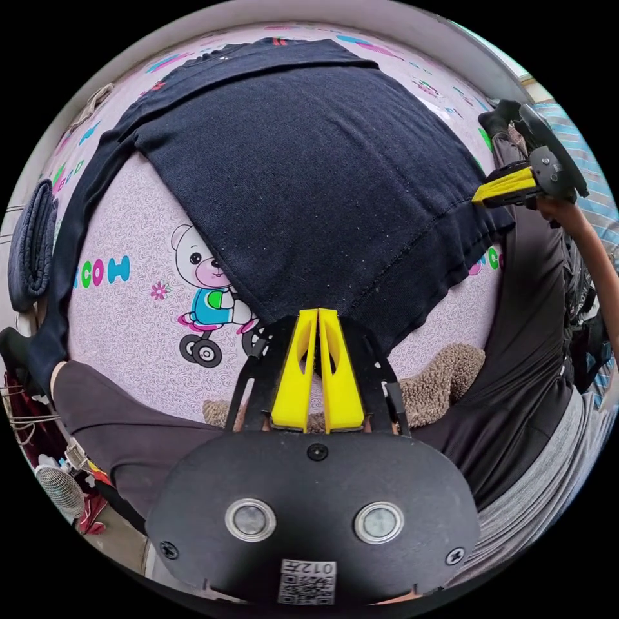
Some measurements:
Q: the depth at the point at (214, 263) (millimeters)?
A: 171 mm.
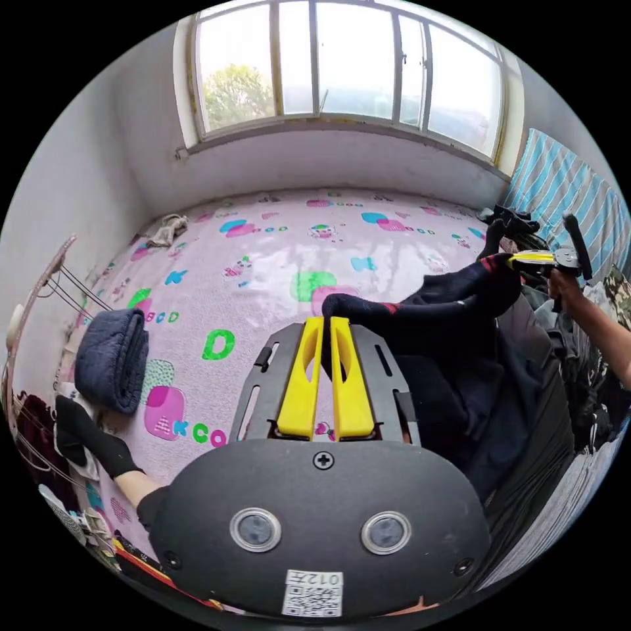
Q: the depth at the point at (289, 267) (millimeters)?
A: 582 mm.
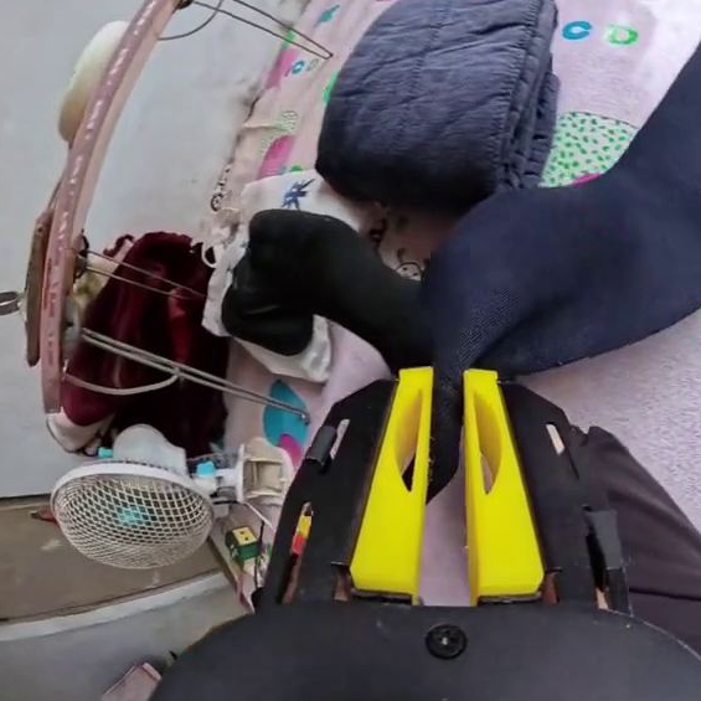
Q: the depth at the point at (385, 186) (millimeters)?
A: 419 mm.
